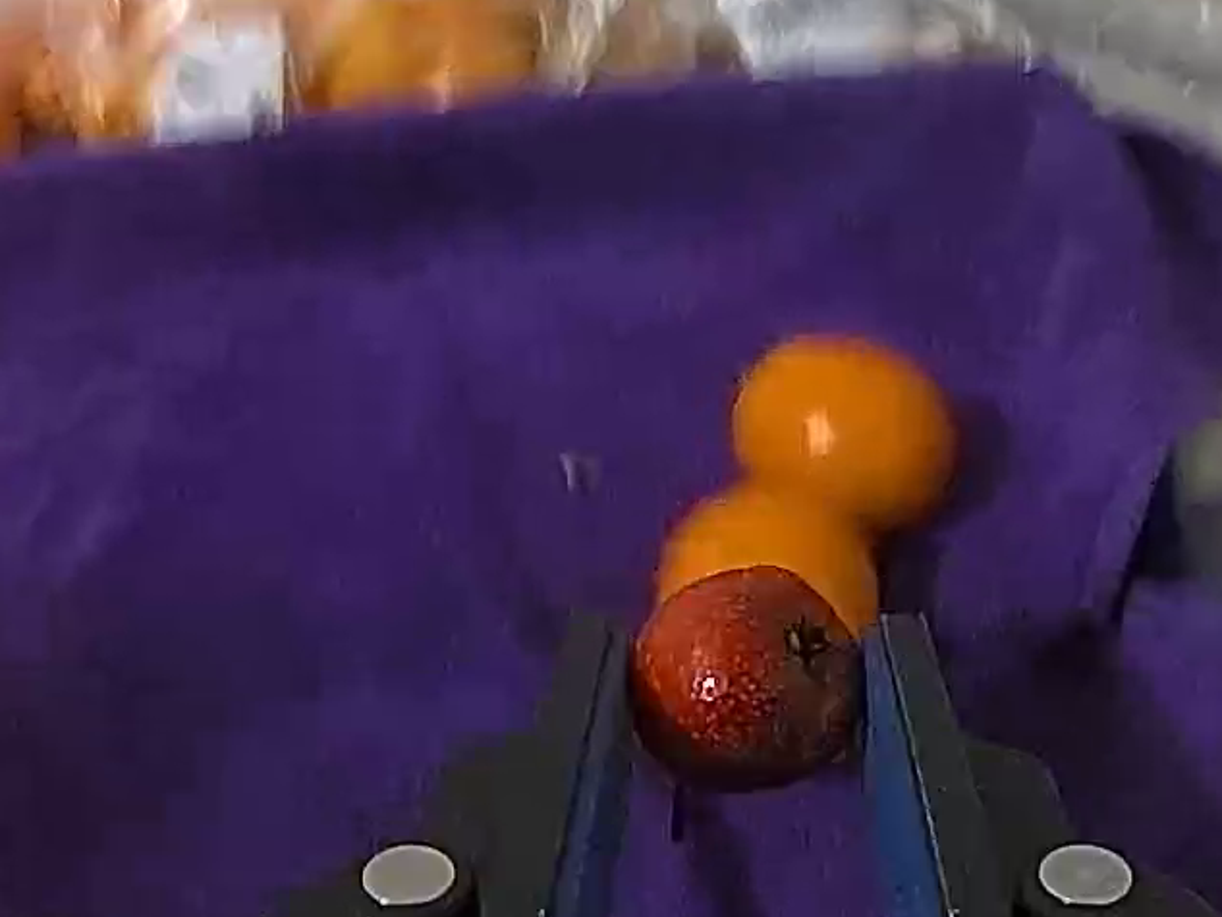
> Can you estimate how wide the small red fruit actually is (centimeters)? Roughly is fine. Digits only.
2
> how far apart the small red fruit at pixel (748, 666) and the purple towel at pixel (298, 431)
I need it in centimeters. Roughly is fine. Digits only.
16
> Guess how far the small red fruit is from the lens. I need it in centimeters. Roughly is fine. Digits only.
11
